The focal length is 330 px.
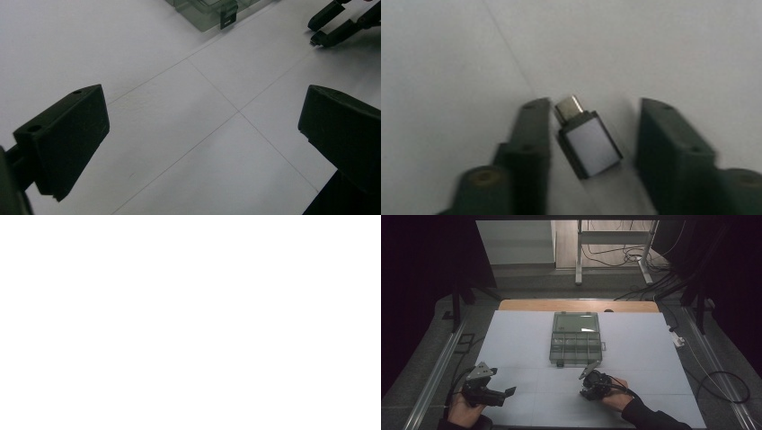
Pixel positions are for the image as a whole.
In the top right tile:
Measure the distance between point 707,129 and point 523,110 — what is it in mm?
65

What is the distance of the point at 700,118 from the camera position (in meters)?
0.114

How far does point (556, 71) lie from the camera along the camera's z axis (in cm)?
11.7

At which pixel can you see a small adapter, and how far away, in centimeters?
(589, 148), 10.5 centimeters

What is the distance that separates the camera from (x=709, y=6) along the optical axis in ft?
0.395

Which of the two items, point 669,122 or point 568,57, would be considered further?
point 568,57

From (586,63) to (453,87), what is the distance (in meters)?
0.048

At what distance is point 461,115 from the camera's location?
4.49 inches

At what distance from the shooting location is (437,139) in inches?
4.43

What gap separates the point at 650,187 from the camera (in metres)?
0.085

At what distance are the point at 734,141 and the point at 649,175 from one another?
45mm

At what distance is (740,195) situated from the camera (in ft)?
0.207

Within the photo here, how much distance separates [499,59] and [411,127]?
39 mm

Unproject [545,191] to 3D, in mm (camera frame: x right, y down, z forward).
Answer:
(-6, 20, 76)

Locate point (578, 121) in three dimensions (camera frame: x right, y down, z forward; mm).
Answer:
(2, 5, 106)

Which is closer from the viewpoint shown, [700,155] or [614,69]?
[700,155]

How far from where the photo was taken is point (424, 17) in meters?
0.120
